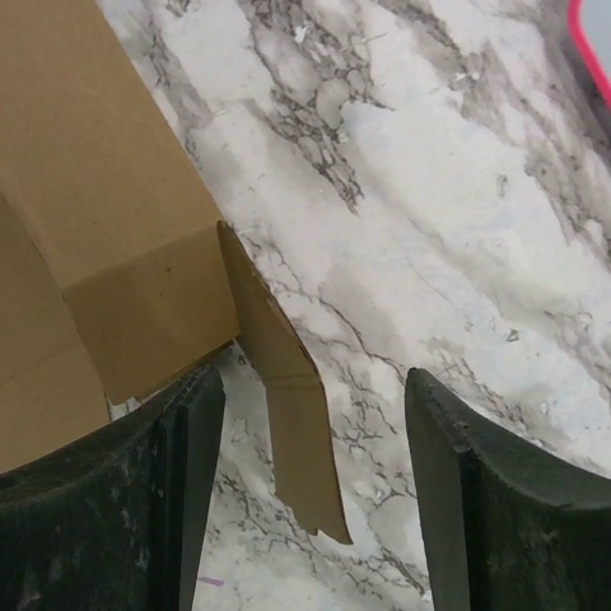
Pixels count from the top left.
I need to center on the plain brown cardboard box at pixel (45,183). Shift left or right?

Left

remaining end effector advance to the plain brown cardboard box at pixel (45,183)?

3.5cm

